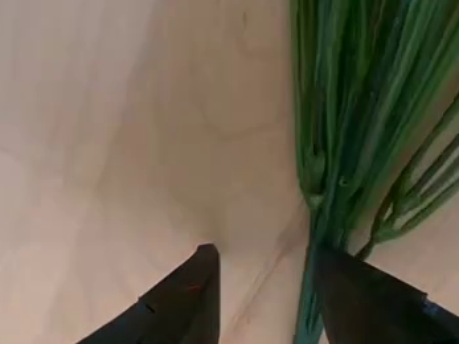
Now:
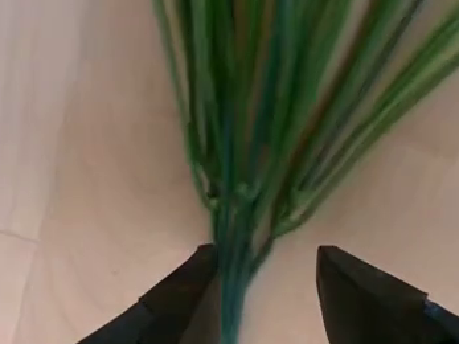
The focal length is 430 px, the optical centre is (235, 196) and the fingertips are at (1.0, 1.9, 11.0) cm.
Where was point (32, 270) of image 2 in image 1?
[86, 222]
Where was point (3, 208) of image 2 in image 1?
[62, 149]
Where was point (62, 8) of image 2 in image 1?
out of view
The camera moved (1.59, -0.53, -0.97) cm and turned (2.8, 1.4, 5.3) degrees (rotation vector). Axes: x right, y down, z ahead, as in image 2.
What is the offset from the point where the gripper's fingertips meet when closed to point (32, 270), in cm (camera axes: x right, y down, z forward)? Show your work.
Match in image 1: (86, 222)
Lens distortion: small
Corrected for the turn = (86, 222) rotated by (-2.8, -1.4, -5.3) degrees = (77, 258)
Parallax in x = 77 − 32 = 45 px
Pixels from centre = 77 − 235 = -158 px
Depth = (focal length × move right − pixels from centre × move ahead) / parallax = (430 × 1.59 − (-158) × (-0.97)) / 45 = (683.7 − 153.26) / 45 = 530.44 / 45 = 11.8 cm
Right of the camera = (x − centre x) × depth / focal length = (32 − 235) × 11.8 / 430 = -5.6 cm
Down from the camera = (y − centre y) × depth / focal length = (270 − 196) × 11.8 / 430 = 2.0 cm
Offset = (right, down, depth) − fingertips = (-5.6, 2.0, 11.8) − (1.0, 1.9, 11.0) = (-6.6, 0.1, 0.8) cm
Would the fingertips close on that exact spot? no
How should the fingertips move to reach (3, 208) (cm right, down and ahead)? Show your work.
Match in image 1: (62, 149)
Lens distortion: small
Corrected for the turn = (62, 149) rotated by (-2.8, -1.4, -5.3) degrees = (48, 187)
Parallax in x = 48 − 3 = 45 px
Pixels from centre = 48 − 235 = -187 px
Depth = (focal length × move right − pixels from centre × move ahead) / parallax = (430 × 1.59 − (-187) × (-0.97)) / 45 = (683.7 − 181.39) / 45 = 502.31 / 45 = 11.2 cm
Right of the camera = (x − centre x) × depth / focal length = (3 − 235) × 11.2 / 430 = -6.0 cm
Down from the camera = (y − centre y) × depth / focal length = (208 − 196) × 11.2 / 430 = 0.3 cm
Offset = (right, down, depth) − fingertips = (-6.0, 0.3, 11.2) − (1.0, 1.9, 11.0) = (-7.0, -1.6, 0.2) cm
Would the fingertips close on that exact spot? no
